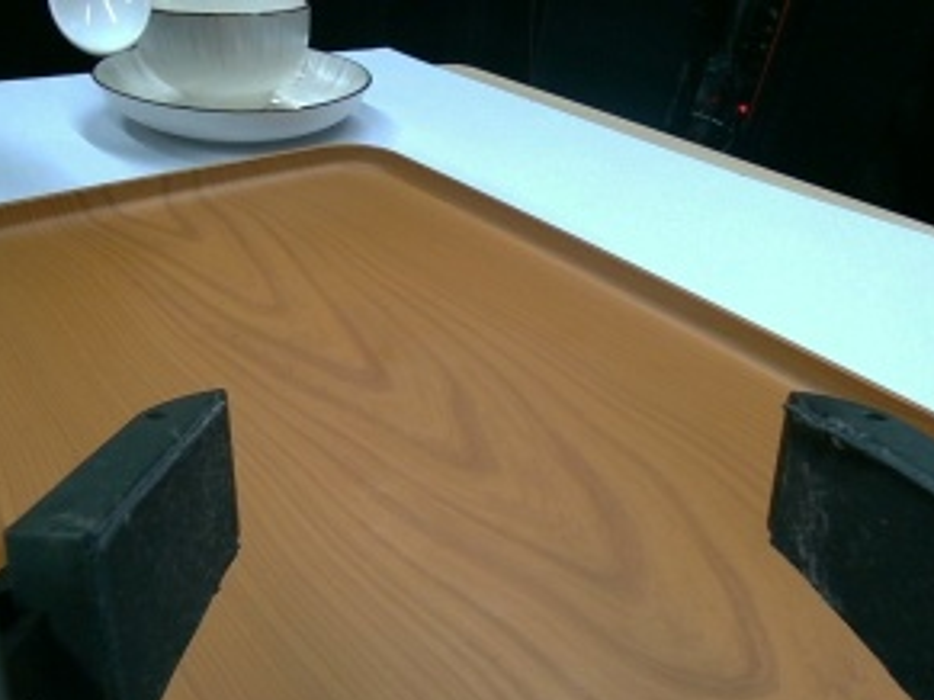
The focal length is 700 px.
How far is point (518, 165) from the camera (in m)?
0.450
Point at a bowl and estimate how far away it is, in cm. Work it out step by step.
Pixel: (223, 49)
Opposite edges: (136, 54), (306, 54)
Span in the image = 306 − 136 = 170 px
Real span ≈ 10.4 cm
Depth = focal length × real span ÷ span in the image = 700 × 10.4 ÷ 170 = 42.8 cm
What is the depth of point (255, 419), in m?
0.227
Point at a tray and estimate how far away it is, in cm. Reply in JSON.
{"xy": [511, 602], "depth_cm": 17.8}
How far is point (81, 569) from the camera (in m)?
0.062
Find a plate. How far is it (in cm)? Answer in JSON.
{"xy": [284, 120], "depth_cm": 41.8}
